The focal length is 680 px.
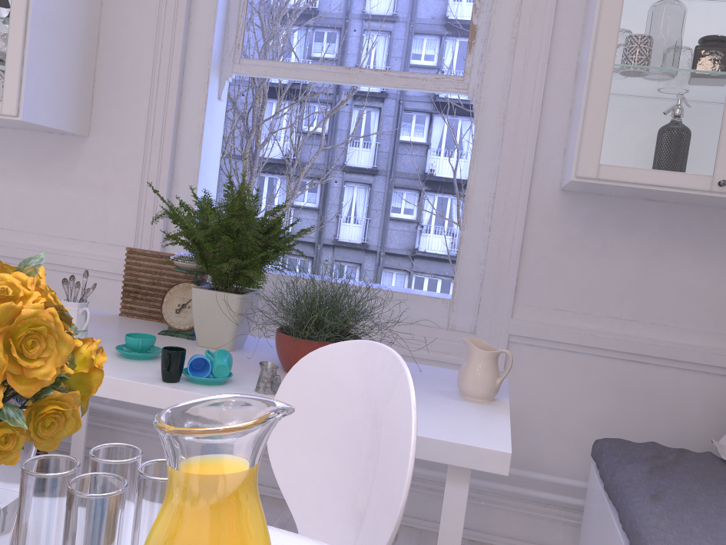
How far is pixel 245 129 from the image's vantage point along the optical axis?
4.35 metres

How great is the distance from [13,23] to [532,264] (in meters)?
1.93

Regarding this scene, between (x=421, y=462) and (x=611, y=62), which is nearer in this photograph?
(x=611, y=62)

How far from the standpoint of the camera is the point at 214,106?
267 cm

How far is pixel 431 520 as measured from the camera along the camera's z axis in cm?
242

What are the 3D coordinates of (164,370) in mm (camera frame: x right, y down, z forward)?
(-460, 225, 1575)

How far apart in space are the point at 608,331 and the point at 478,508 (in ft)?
2.53

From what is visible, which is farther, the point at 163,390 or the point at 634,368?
the point at 634,368

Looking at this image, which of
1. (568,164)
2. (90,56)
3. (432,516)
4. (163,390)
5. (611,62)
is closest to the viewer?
(163,390)

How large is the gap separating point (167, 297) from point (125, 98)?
0.94 meters

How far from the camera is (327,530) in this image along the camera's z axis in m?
1.21

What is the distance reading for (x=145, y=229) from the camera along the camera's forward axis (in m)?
2.63

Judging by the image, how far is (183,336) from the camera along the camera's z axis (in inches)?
82.6

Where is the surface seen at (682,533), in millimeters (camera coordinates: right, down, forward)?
(676, 551, 1450)

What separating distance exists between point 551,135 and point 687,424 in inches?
42.0

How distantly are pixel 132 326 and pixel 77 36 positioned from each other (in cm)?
114

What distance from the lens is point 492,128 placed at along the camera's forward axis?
2.39 metres

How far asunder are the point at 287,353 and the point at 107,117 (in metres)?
1.43

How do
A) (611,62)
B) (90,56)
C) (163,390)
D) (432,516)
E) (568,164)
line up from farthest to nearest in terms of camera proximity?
1. (90,56)
2. (432,516)
3. (568,164)
4. (611,62)
5. (163,390)

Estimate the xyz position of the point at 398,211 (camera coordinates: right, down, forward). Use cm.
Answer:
(30, -52, 580)

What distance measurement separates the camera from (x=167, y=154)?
8.53ft

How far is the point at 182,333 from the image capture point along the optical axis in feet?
6.91

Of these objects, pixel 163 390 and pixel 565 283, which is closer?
pixel 163 390
